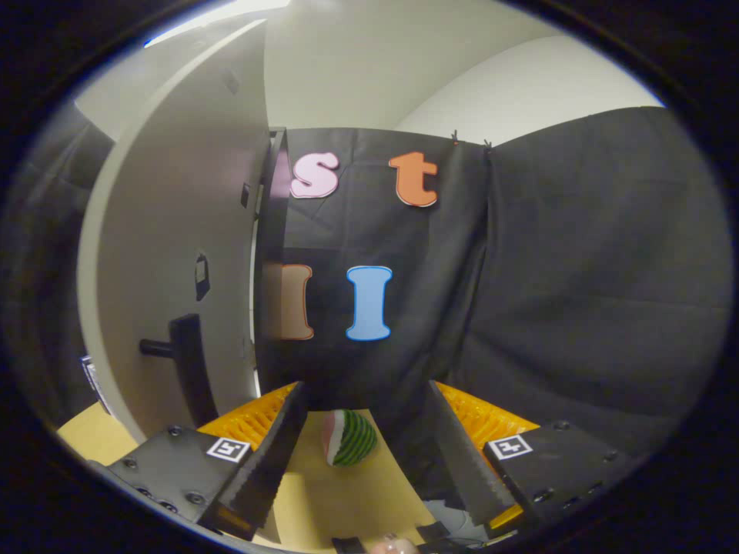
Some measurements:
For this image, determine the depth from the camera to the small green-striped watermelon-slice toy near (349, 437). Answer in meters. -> 0.595 meters.
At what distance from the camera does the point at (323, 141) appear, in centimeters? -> 86.2 centimeters.
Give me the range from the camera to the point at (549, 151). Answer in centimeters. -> 59.2 centimeters.
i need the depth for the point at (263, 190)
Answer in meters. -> 0.407 meters.
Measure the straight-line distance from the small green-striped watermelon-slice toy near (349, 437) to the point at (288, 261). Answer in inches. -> 27.8 inches.
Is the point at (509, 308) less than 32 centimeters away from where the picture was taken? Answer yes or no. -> No.
